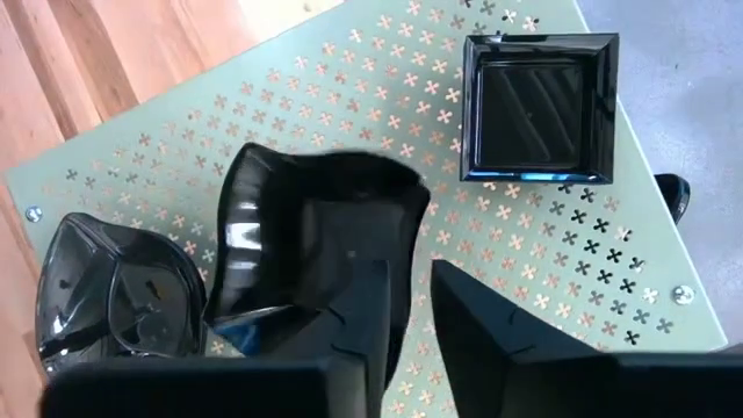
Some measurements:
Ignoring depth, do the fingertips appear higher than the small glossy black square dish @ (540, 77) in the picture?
No.

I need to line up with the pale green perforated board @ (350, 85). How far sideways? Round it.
About 1 inch to the left.

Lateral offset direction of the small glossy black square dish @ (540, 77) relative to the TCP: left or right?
Going by the photo, right.

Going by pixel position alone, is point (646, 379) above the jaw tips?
No.

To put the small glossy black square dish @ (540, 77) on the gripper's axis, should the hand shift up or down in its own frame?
Go up.

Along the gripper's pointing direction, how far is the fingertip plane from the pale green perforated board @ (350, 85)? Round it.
The pale green perforated board @ (350, 85): 4 inches.

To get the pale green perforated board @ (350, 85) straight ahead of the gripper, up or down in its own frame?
Go up.

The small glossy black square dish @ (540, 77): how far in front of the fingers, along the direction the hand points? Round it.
3 inches in the pointing direction.

